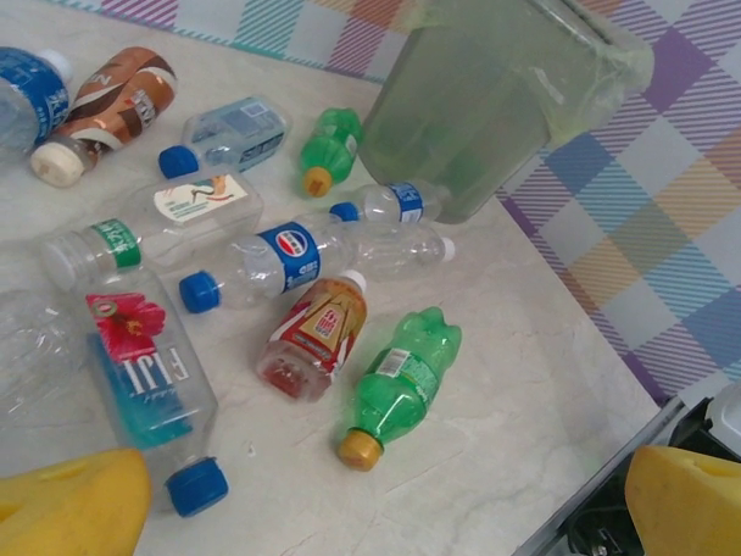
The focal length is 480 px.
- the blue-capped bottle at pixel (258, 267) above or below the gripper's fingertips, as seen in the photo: above
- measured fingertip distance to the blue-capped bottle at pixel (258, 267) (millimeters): 311
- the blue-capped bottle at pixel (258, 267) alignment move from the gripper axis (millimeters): left by 99; down by 76
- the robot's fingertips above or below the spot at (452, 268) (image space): below
